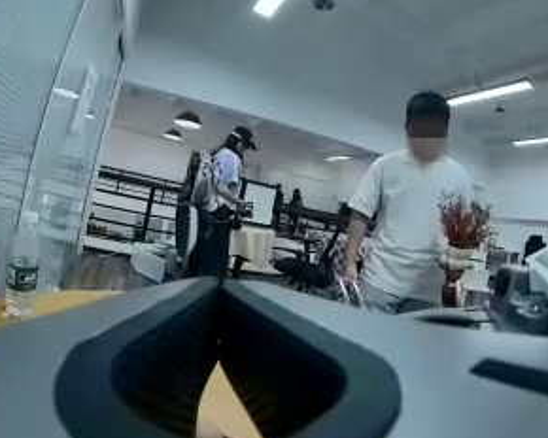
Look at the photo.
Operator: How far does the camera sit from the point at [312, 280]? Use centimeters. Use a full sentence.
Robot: Relative to the camera, the point at [312, 280] sits at a depth of 291.3 cm.
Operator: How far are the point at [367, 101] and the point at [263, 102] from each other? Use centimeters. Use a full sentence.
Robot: As the crow flies, the point at [367, 101] to the point at [263, 102] is 201.9 cm.
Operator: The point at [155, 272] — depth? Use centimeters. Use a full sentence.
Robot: The estimated depth of the point at [155, 272] from the camera is 282.7 cm.
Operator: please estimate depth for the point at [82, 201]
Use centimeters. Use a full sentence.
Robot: Measured from the camera, the point at [82, 201] is 243.9 cm away.
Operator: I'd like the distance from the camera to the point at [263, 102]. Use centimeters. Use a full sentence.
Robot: From the lens, the point at [263, 102] is about 369.7 cm away.
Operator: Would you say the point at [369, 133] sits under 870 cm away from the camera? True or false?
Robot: True
